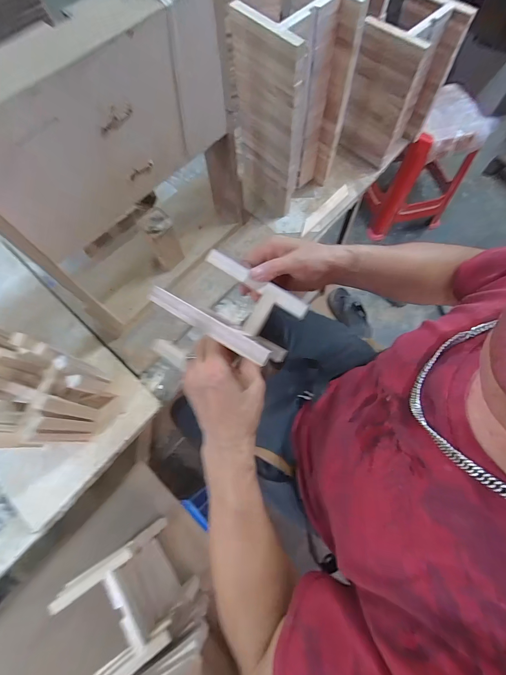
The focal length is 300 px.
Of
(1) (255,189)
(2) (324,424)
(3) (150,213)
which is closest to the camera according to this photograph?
(2) (324,424)

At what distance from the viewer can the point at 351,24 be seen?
47.7 cm

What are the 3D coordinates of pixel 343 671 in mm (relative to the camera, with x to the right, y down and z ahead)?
(61, 224, 201)

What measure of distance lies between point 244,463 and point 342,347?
416 mm

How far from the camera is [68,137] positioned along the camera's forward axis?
0.338 meters

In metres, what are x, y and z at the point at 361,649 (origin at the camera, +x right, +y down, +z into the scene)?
(0.070, 0.200, 0.193)

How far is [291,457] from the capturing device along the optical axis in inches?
21.85

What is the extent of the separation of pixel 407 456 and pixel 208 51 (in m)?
0.516

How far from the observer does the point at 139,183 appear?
1.442 feet

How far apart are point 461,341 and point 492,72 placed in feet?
7.186

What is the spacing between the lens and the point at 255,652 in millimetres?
273

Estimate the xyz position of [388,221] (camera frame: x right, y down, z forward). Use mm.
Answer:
(608, -524, 1349)

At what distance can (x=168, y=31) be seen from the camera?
0.334 m

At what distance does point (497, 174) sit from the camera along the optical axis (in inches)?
55.26

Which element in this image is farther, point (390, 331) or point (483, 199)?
point (483, 199)

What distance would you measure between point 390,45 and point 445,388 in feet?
2.322

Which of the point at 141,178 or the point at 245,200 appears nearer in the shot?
the point at 141,178

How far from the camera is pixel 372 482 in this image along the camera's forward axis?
9.37 inches

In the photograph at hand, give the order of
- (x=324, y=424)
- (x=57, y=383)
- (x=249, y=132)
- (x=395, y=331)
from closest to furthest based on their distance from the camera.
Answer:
(x=324, y=424) → (x=57, y=383) → (x=249, y=132) → (x=395, y=331)

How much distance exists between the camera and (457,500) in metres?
0.172

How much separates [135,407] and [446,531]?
1.781 ft

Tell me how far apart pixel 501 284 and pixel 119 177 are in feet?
1.559

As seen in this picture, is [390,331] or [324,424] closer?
[324,424]
